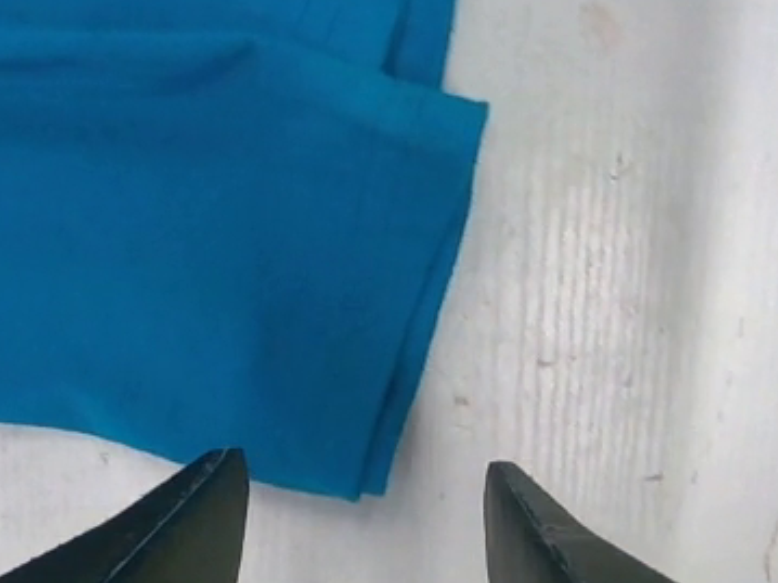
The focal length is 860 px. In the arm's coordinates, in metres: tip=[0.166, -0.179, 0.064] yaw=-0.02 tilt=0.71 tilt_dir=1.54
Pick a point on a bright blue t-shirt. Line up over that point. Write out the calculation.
Bright blue t-shirt: at (72, 219)
Going straight down, the gripper lands at: (369, 415)
Offset right in the image: about -0.067 m
Offset up in the image: about 0.045 m
Image right, in the arm's axes = (cos(yaw), sin(yaw)) = (cos(-0.02), sin(-0.02)) = (1.000, -0.020)
Image up, in the arm's axes = (-sin(yaw), cos(yaw)) = (0.020, 1.000)
Move = offset right * image right + offset up * image up = -0.067 * (1.000, -0.020) + 0.045 * (0.020, 1.000) = (-0.066, 0.046) m
Goal = tip + move = (0.166, -0.179) + (-0.066, 0.046) = (0.100, -0.133) m
Length of the move = sqrt((-0.066)^2 + 0.046^2) = 0.080 m
Lined up to begin with (within 0.02 m)? 0.080 >= 0.02, so no
